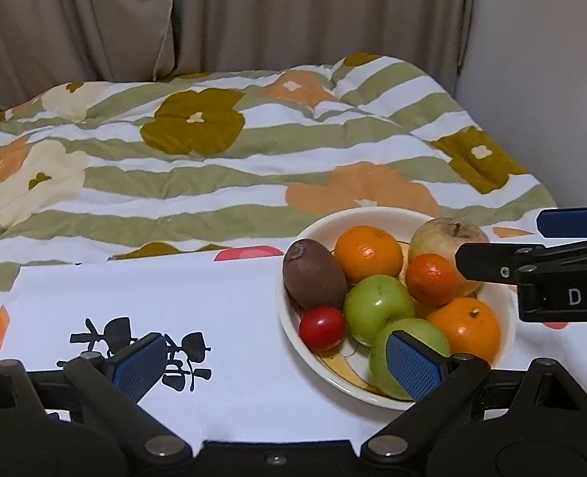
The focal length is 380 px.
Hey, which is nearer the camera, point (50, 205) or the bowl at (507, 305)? The bowl at (507, 305).
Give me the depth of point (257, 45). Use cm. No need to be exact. ~117 cm.
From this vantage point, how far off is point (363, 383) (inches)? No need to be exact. ~10 in.
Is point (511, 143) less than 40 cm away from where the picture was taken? No.
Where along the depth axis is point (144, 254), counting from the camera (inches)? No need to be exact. ~24 in.
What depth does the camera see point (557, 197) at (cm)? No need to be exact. ~90 cm.
